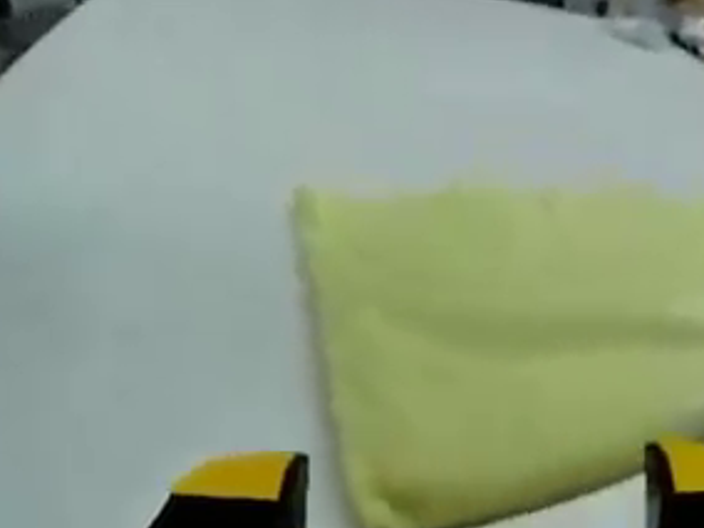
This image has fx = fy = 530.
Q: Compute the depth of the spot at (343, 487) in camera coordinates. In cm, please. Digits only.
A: 20
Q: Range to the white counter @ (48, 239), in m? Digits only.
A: 0.29
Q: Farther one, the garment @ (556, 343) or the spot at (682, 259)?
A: spot at (682, 259)
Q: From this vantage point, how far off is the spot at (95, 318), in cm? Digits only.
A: 25
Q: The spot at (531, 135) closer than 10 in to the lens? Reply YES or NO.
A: NO
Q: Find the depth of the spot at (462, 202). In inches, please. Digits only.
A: 14
